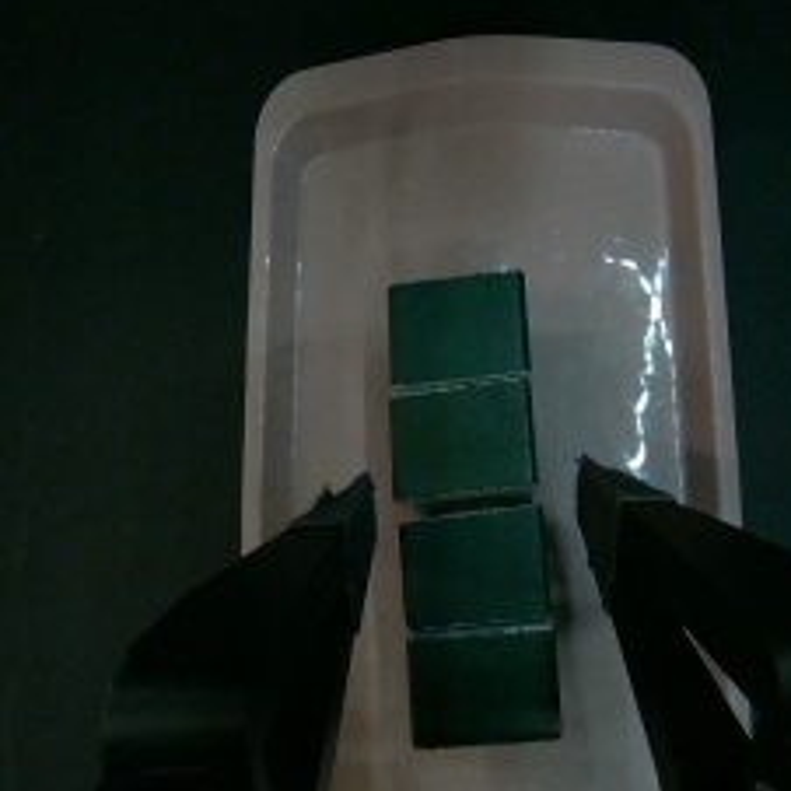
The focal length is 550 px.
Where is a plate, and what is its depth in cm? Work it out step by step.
Position in the image: (586, 169)
Endpoints: (246, 458), (733, 458)
Span in pixels = 733 - 246 = 487 px
Actual span ≈ 16.4 cm
Depth = focal length · actual span / span in pixels = 550 · 16.4 / 487 = 18.5 cm
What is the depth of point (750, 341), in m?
0.19
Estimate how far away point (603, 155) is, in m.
0.20
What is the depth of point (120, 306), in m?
0.21
